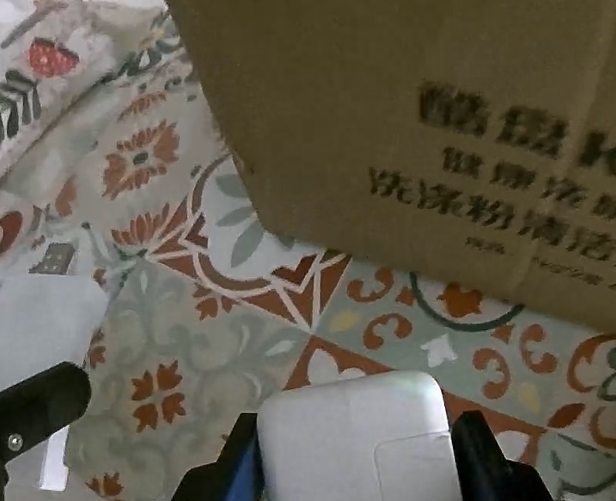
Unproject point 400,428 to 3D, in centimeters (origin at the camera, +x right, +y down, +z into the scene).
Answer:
(1.9, 3.8, 9.5)

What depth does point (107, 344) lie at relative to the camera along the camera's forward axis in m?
0.20

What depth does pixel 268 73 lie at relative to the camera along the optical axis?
0.12 metres

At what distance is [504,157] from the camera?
104 mm

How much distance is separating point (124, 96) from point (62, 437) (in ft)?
0.76

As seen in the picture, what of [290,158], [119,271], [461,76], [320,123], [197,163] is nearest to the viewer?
[461,76]

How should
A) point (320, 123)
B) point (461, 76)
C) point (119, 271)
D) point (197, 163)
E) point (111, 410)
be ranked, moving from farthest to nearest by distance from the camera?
point (197, 163) > point (119, 271) > point (111, 410) > point (320, 123) > point (461, 76)

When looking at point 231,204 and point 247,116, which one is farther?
point 231,204

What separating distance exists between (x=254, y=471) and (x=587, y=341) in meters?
0.13

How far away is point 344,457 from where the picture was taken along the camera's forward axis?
95 millimetres

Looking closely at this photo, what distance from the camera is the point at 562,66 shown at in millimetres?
76

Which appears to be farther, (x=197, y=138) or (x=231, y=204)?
(x=197, y=138)

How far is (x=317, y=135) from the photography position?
0.13m

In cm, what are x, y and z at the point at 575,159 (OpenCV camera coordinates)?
(5.9, -2.2, 9.4)

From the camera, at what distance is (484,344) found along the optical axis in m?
0.16

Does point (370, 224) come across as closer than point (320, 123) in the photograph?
No

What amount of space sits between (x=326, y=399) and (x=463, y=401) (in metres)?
0.08

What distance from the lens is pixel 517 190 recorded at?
11.2cm

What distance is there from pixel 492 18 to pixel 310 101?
2.12 inches

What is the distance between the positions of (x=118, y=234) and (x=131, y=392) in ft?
0.27

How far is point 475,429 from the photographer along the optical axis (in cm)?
9.8

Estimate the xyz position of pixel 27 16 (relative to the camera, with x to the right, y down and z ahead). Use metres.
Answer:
(-0.204, -0.171, 0.270)

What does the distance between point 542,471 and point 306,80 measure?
0.467 feet
